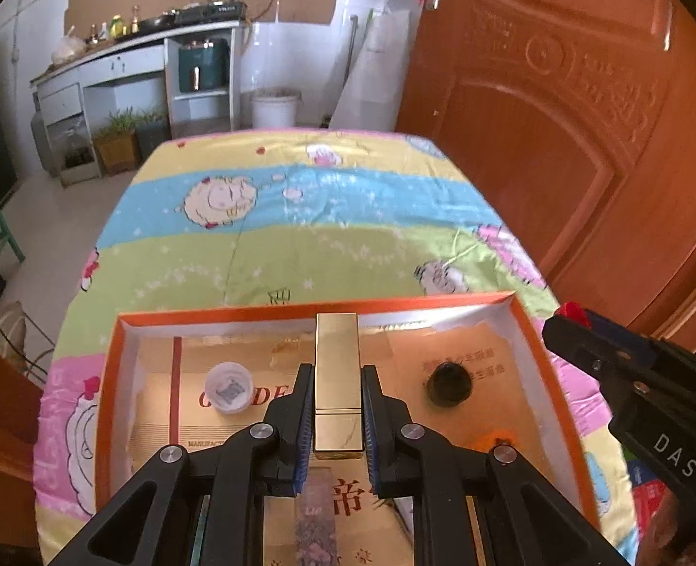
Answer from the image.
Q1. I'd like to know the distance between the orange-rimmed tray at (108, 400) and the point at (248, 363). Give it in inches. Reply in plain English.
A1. Approximately 4 inches.

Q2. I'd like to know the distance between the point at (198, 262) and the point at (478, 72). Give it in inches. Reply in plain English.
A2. Approximately 28 inches.

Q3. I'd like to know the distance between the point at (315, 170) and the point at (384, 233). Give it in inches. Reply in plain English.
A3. Approximately 5 inches.

